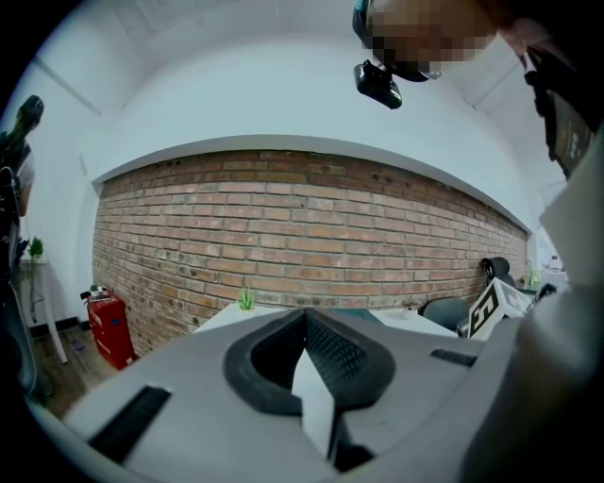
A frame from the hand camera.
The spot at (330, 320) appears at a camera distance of 8.7 centimetres.
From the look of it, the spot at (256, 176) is 59.0 centimetres from the camera.
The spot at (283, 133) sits 46.2 centimetres from the camera.
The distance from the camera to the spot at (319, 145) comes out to 51.4 centimetres.
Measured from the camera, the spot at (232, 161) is 59.4 centimetres away.
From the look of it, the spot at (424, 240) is 58.9 centimetres from the camera.
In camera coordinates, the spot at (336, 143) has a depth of 49.3 centimetres.
